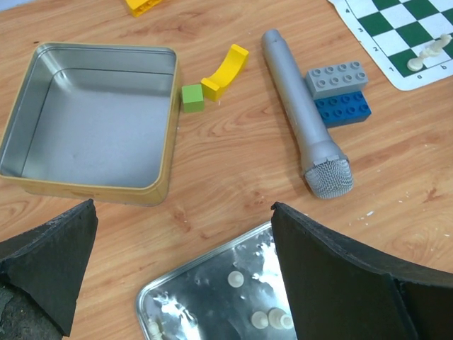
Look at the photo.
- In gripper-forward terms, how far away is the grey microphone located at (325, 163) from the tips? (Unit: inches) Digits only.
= 5.0
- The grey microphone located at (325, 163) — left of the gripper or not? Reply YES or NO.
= NO
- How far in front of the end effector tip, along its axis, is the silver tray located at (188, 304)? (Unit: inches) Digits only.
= 0.4
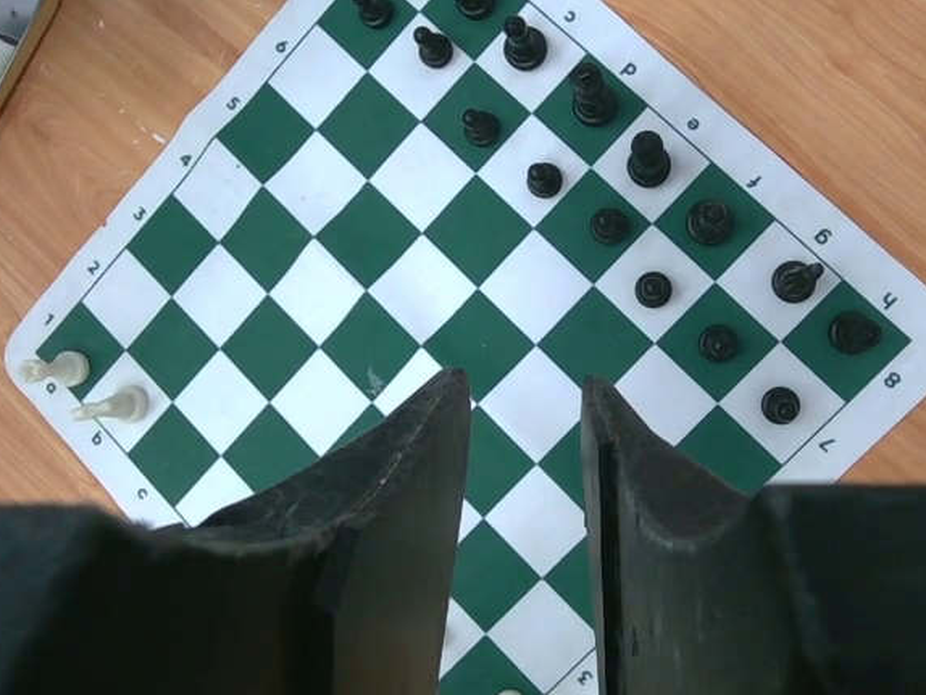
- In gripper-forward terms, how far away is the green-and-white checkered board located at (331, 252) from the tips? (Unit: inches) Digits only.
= 5.8
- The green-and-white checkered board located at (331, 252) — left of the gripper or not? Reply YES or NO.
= YES
